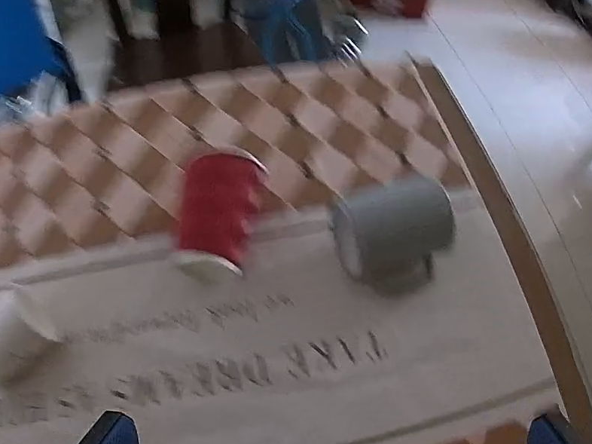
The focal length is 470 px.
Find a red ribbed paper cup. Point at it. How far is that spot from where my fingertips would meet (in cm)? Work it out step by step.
Where the fingertips would meet: pixel (336, 411), depth ≈ 12.9 cm
Red ribbed paper cup: pixel (221, 197), depth ≈ 43.3 cm
Ahead = object depth - fingertip depth = 43.3 - 12.9 = 30.4 cm
Right of the fingertips ≈ -10.8 cm
Down from the fingertips ≈ -11.9 cm
Distance = √(ahead² + right² + down²) = √(30.4² + (-10.8)² + (-11.9)²) = 34.4 cm
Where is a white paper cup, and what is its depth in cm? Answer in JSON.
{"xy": [16, 333], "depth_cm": 35.5}
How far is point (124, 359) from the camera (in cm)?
42.3
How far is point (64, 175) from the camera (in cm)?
50.3
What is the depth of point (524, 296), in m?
0.51
